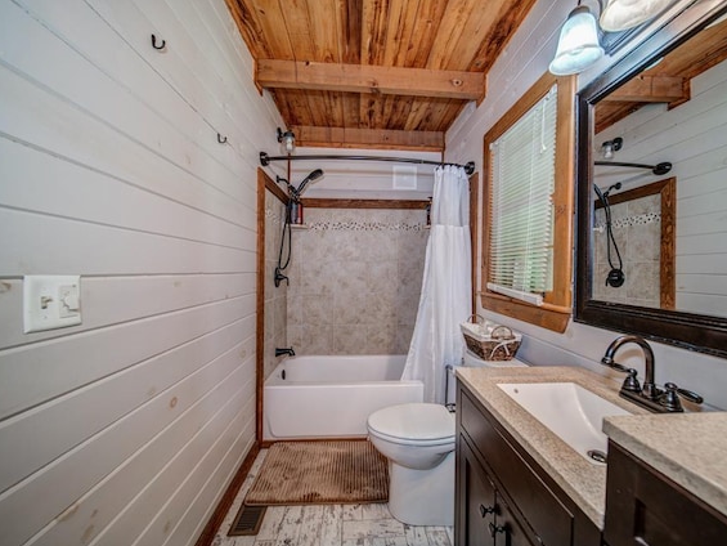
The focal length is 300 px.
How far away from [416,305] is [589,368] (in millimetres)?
2015

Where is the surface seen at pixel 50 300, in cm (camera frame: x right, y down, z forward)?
(-70, 6, 72)

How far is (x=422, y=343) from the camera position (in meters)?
2.23

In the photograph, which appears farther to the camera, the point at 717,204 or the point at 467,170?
the point at 467,170

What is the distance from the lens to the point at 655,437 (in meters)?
0.44

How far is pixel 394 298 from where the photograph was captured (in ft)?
10.3

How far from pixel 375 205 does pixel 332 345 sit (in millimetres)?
1482

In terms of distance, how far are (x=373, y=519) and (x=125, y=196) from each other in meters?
1.84

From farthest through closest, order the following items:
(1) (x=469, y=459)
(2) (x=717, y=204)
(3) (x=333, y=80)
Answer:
(3) (x=333, y=80) > (1) (x=469, y=459) > (2) (x=717, y=204)

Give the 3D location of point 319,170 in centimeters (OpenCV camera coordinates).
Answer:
(-38, -93, 279)

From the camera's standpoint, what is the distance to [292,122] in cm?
292

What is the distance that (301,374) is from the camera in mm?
2897

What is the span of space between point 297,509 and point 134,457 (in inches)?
41.9

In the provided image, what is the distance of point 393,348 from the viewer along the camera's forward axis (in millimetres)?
3116

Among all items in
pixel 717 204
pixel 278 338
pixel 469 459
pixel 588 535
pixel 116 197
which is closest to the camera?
pixel 588 535

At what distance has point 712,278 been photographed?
0.73 meters

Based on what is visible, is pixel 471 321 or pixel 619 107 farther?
pixel 471 321

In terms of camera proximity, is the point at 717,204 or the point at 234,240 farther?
the point at 234,240

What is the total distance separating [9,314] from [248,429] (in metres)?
1.75

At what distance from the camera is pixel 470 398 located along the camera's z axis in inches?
42.1

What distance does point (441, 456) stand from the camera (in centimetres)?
152

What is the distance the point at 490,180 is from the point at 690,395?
1.56m

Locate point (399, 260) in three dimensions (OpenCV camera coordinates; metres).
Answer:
(0.39, -0.12, 3.13)
